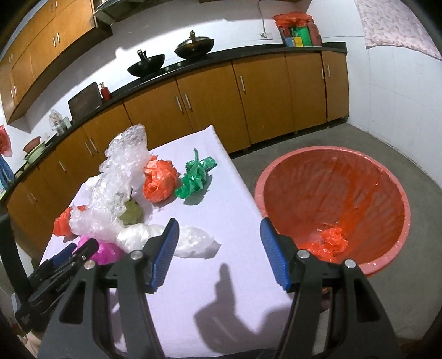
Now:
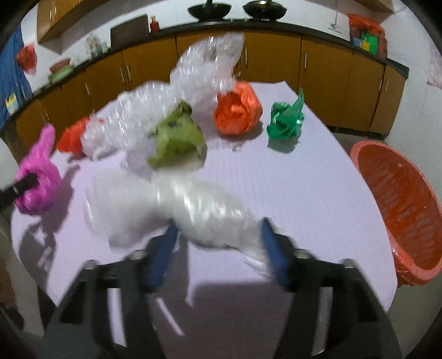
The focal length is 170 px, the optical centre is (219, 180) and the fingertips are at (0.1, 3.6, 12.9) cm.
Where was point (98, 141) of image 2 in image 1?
[81, 223]
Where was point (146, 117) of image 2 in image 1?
[101, 201]
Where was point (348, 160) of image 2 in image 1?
[243, 193]
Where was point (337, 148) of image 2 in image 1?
[236, 186]
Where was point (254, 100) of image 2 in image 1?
[161, 173]
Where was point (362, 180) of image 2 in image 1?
[252, 209]
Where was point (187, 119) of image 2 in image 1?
[125, 200]
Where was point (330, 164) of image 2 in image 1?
[228, 204]
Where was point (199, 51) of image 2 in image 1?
[115, 145]
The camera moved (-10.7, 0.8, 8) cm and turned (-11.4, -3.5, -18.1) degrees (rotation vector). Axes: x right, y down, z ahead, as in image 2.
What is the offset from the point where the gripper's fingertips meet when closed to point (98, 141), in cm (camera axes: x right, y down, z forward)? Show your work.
Match in image 1: (81, 223)
Lens distortion: too large to triangulate
Depth ≈ 21.0 cm
Right of the camera ≈ -18.8 cm
Down from the camera ≈ -6.0 cm
Offset = (right, down, depth) - fingertips = (-18.8, -6.0, 21.0) - (0.1, 3.6, 12.9) = (-18.9, -9.6, 8.1) cm
Between the fingers? no
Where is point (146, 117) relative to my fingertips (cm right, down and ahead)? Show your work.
Match in image 1: (101, 201)
Lens distortion: too large to triangulate
Depth ≈ 15.6 cm
Right of the camera ≈ -7.6 cm
Down from the camera ≈ -6.5 cm
Offset = (right, down, depth) - fingertips = (-7.6, -6.5, 15.6) - (0.1, 3.6, 12.9) = (-7.7, -10.1, 2.7) cm
Between the fingers? no
